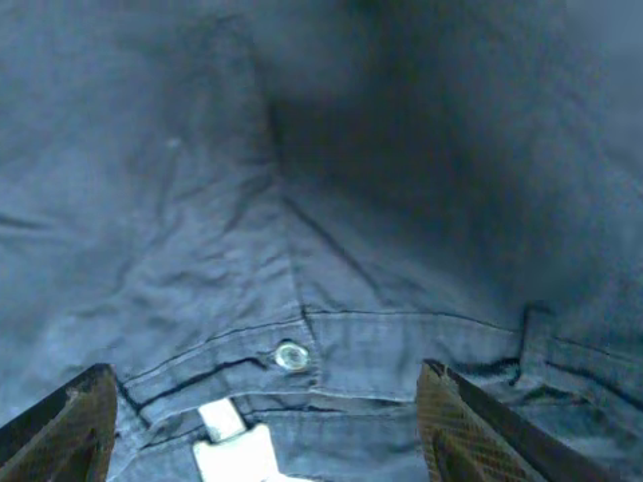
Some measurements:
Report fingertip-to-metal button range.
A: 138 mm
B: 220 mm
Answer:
A
